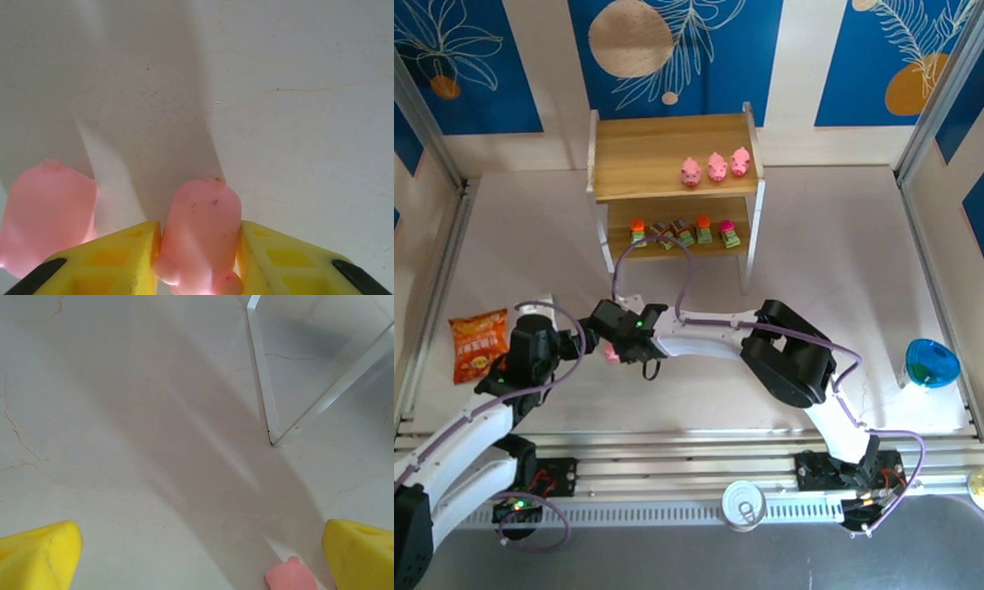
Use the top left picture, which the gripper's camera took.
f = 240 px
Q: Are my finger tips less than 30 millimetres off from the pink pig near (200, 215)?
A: yes
